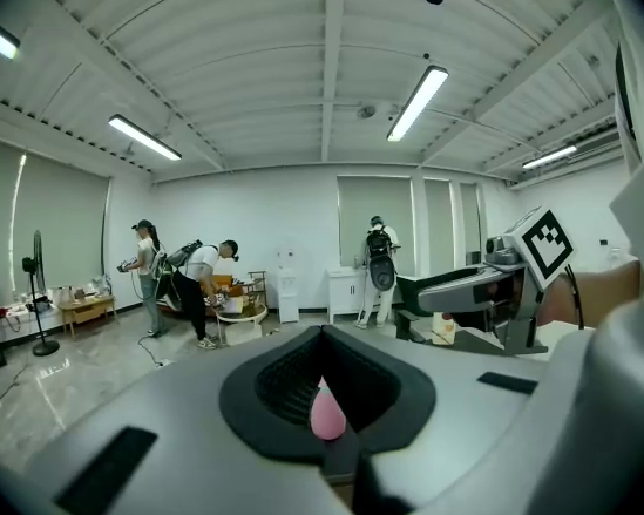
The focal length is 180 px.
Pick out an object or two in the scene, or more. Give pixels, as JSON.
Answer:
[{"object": "bottle", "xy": [327, 412]}]

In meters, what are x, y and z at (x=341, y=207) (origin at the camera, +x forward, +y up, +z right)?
(3.117, 0.917, 0.368)

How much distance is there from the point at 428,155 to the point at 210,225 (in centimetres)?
420.1

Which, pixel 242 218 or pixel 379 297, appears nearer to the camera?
pixel 379 297

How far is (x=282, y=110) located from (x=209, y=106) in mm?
872

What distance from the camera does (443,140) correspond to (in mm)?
2103

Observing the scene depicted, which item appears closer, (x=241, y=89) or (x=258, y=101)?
(x=241, y=89)

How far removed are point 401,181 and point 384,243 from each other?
1.715 metres

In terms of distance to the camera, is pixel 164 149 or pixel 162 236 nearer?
pixel 164 149

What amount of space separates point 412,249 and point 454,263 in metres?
1.094

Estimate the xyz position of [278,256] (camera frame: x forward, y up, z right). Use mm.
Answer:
(2666, 14, -667)

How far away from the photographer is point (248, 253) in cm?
300.7

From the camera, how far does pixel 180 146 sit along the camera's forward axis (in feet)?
6.566

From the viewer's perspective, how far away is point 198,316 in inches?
68.31

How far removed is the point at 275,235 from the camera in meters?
3.024

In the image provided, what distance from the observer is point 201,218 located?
290.0 cm

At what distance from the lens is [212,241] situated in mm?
2947

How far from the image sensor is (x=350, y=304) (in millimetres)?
2670
